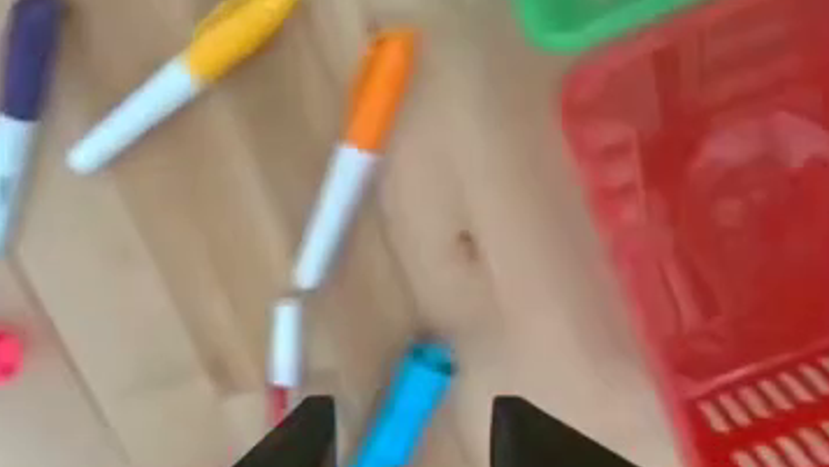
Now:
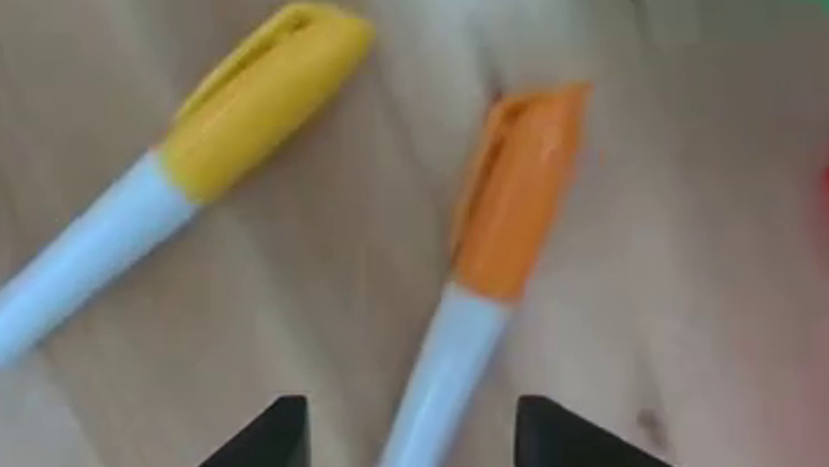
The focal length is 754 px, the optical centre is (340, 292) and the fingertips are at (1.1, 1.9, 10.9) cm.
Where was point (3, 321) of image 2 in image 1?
[95, 143]
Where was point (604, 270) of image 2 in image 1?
[436, 140]
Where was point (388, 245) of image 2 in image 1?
[309, 117]
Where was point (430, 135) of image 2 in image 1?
[334, 56]
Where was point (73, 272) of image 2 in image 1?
[131, 120]
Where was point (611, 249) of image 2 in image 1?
[440, 128]
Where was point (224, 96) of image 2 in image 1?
[217, 26]
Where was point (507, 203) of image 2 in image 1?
[373, 96]
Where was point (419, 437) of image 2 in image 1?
[324, 232]
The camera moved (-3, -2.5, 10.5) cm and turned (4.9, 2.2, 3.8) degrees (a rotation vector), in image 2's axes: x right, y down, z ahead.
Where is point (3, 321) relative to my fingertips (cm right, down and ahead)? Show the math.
Match in image 1: (95, 143)
Lens distortion: small
With the camera's turn undone = (95, 143) rotated by (-4.9, -2.2, -3.8) degrees = (59, 225)
Disparity in y = 225 - 321 = -96 px
Pixels from centre = 225 - 292 = -67 px
Depth = (focal length * move down - pixels from centre * move ahead) / disparity = (754 * (-2.5) - (-67) * 10.5) / (-96) = (-1885 - (-703.5)) / (-96) = -1181.5 / (-96) = 12.3 cm
Right of the camera = (x - centre x) * depth / focal length = (3 - 340) * 12.3 / 754 = -5.5 cm
Down from the camera = (y - centre y) * depth / focal length = (321 - 292) * 12.3 / 754 = 0.5 cm
Offset = (right, down, depth) - fingertips = (-5.5, 0.5, 12.3) - (1.1, 1.9, 10.9) = (-6.6, -1.4, 1.4) cm
Between the fingers? no
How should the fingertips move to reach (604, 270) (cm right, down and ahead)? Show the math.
Match in image 1: (436, 140)
Lens distortion: small
With the camera's turn undone = (436, 140) rotated by (-4.9, -2.2, -3.8) degrees = (398, 202)
Disparity in x = 398 - 604 = -206 px
Pixels from centre = 398 - 340 = 58 px
Depth = (focal length * move right - pixels from centre * move ahead) / disparity = (754 * (-3) - 58 * 10.5) / (-206) = (-2262 - 609) / (-206) = -2871 / (-206) = 13.9 cm
Right of the camera = (x - centre x) * depth / focal length = (604 - 340) * 13.9 / 754 = 4.9 cm
Down from the camera = (y - centre y) * depth / focal length = (270 - 292) * 13.9 / 754 = -0.4 cm
Offset = (right, down, depth) - fingertips = (4.9, -0.4, 13.9) - (1.1, 1.9, 10.9) = (3.8, -2.3, 3.0) cm
Between the fingers? no
